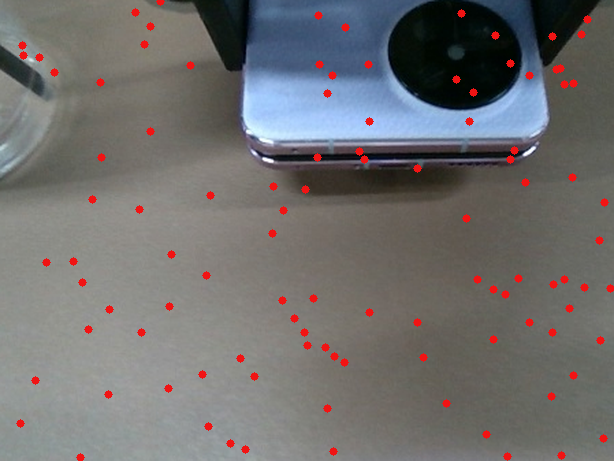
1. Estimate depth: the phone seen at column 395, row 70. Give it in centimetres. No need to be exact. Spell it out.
Thirteen centimetres.
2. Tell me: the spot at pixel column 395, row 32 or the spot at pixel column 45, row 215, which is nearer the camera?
The spot at pixel column 395, row 32.
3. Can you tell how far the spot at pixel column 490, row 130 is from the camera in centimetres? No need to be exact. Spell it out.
Twelve centimetres.
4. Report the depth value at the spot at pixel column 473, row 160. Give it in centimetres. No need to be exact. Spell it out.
Thirteen centimetres.
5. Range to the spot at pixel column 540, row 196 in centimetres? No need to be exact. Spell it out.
Fifteen centimetres.
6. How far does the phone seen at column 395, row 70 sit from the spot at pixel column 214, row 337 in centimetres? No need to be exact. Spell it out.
Eight centimetres.
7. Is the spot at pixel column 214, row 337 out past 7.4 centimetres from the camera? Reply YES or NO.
YES.
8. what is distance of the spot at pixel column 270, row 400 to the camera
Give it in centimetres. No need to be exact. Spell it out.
Fourteen centimetres.
